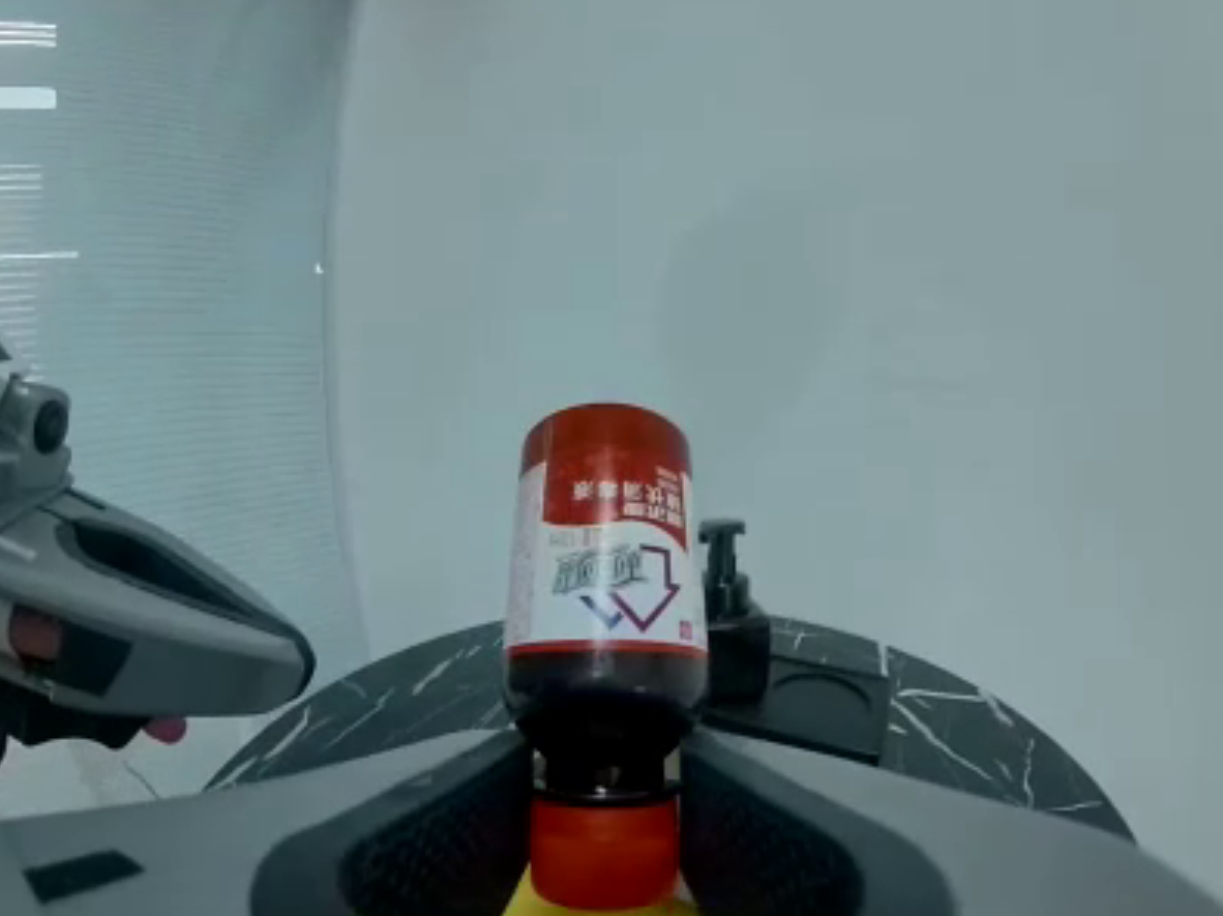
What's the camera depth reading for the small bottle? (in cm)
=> 9.8
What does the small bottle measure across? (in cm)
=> 4.5
